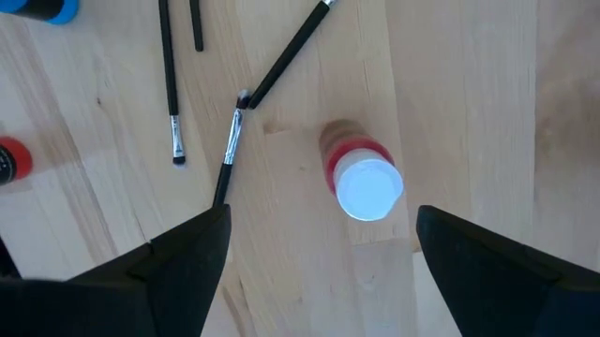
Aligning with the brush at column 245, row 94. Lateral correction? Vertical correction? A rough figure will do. Roughly 5 cm left and 3 cm up.
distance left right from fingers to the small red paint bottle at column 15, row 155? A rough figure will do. Maybe 21 cm left.
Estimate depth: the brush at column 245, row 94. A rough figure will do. The depth is 21 cm.
